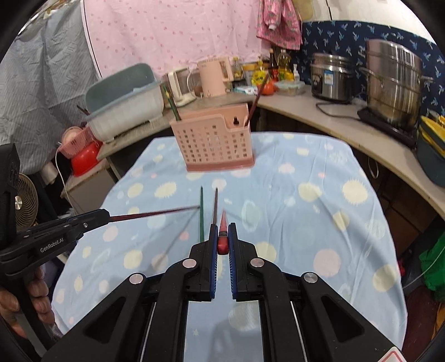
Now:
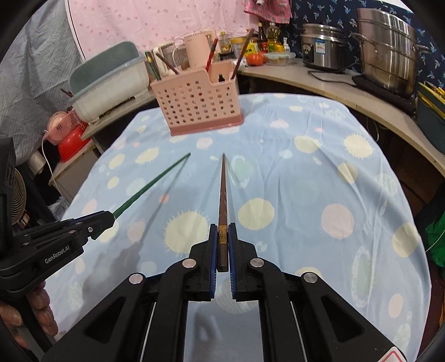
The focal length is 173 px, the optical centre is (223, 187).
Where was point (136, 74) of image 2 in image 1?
[152, 99]
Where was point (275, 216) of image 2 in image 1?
[276, 258]
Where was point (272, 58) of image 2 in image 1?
[282, 88]
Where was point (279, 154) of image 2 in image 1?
[284, 201]
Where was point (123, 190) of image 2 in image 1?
[144, 221]
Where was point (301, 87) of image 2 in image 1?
[309, 124]
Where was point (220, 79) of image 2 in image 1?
[235, 122]
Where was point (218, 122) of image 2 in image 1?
[231, 163]
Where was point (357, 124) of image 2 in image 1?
[357, 168]
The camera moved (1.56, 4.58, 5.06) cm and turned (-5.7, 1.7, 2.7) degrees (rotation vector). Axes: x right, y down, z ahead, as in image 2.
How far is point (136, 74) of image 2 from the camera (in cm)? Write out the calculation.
In image 1: (152, 99)
Lens distortion: too large to triangulate
Estimated depth: about 56.8 cm
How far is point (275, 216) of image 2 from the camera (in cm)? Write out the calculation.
In image 1: (276, 258)
Lens distortion: too large to triangulate
Estimated depth: about 20.7 cm
